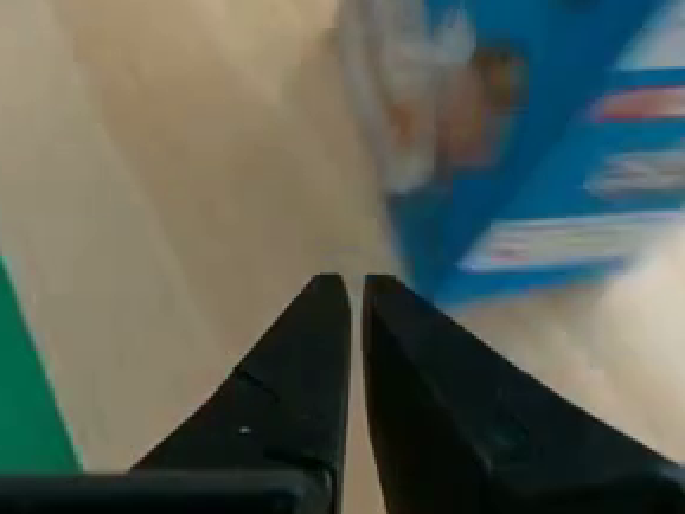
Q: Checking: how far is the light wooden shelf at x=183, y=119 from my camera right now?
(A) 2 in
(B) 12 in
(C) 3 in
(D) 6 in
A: (D)
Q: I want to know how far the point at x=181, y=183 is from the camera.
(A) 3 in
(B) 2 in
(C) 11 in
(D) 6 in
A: (D)
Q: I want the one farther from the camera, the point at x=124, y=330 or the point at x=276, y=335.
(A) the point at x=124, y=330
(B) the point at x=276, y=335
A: (A)
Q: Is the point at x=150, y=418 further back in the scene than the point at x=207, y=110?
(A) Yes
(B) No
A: (B)
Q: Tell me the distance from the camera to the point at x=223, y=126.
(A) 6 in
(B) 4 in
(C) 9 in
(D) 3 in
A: (A)
